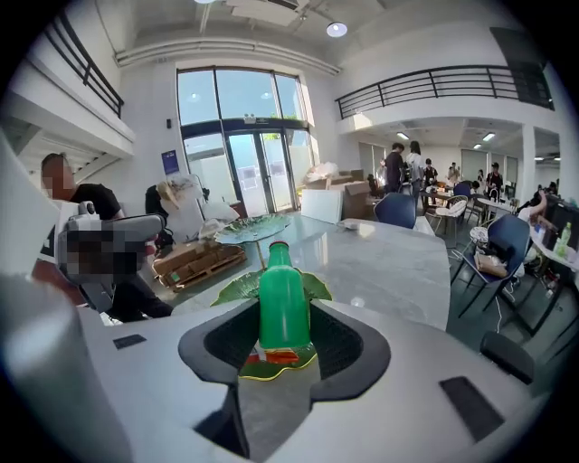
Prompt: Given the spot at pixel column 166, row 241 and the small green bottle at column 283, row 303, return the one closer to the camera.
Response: The small green bottle at column 283, row 303 is closest.

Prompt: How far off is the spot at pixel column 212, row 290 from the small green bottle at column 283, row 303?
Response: Approximately 0.5 m.

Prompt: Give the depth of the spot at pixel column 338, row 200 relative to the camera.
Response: Close to 2.4 m.

